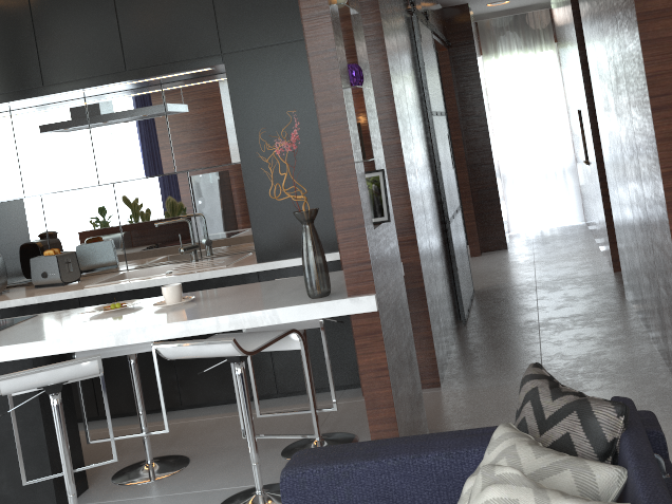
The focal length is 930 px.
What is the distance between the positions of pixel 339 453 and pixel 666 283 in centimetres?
209

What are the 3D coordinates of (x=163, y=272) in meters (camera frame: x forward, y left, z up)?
(5.88, 1.06, -0.12)

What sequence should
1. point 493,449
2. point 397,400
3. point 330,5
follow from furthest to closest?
point 397,400, point 330,5, point 493,449

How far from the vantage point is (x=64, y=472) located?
379 centimetres

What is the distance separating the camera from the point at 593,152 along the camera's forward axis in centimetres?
728

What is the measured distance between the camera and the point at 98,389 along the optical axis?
5477 millimetres

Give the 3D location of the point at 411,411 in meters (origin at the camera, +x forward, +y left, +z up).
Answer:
(3.92, -0.31, -0.65)

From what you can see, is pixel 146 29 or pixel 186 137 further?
pixel 186 137

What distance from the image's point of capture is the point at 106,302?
5397mm

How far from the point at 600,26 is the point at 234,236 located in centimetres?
255

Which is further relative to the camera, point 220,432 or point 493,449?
point 220,432

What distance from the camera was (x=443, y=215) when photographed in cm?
634

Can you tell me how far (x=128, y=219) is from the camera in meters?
6.02

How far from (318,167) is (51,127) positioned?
187 centimetres

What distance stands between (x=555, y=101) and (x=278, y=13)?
6.19 meters

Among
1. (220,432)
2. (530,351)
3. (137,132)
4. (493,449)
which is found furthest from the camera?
(137,132)

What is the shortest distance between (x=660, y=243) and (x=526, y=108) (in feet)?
22.2

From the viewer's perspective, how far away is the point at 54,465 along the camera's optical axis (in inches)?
162

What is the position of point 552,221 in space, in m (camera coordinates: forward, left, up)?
(10.63, -2.48, 0.35)

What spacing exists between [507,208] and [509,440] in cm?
877

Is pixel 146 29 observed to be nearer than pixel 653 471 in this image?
No

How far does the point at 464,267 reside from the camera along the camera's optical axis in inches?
269

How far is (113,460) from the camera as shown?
403 centimetres
